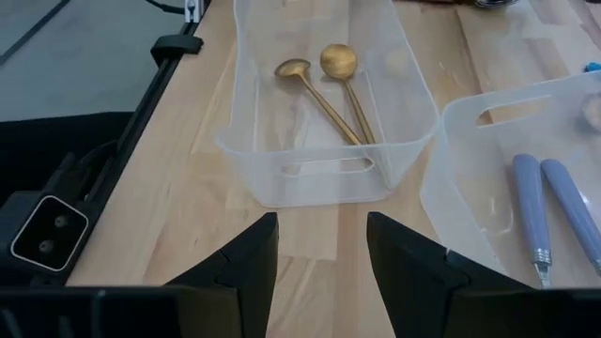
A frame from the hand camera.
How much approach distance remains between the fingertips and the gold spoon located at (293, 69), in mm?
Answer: 244 mm forward.
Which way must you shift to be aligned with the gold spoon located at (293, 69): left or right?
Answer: I'm going with left.
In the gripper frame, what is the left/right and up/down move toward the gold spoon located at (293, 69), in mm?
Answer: It's 18 mm left and 44 mm up.
